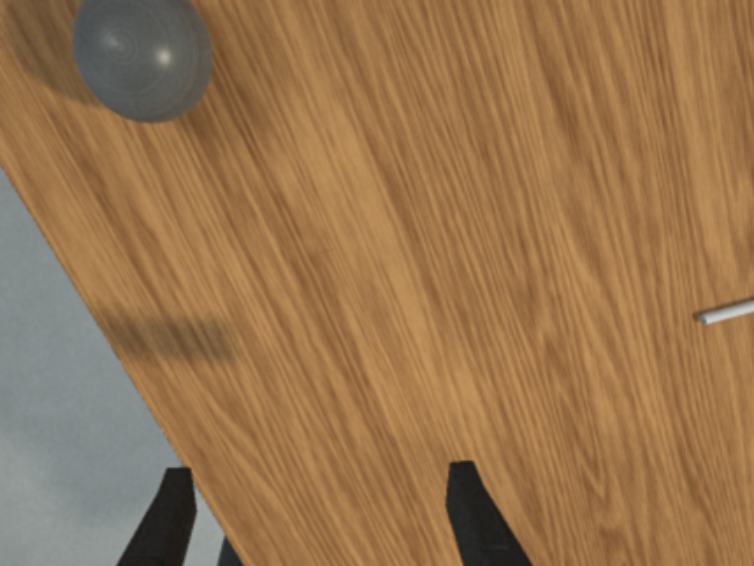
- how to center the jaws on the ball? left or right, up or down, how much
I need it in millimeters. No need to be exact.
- Left 50 mm and up 116 mm.
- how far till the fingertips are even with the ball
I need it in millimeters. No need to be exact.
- 48 mm.
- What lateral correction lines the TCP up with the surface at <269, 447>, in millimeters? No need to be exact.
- Left 23 mm.
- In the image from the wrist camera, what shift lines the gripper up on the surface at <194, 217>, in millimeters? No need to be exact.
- Left 49 mm and up 60 mm.
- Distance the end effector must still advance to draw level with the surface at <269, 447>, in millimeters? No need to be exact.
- 81 mm.
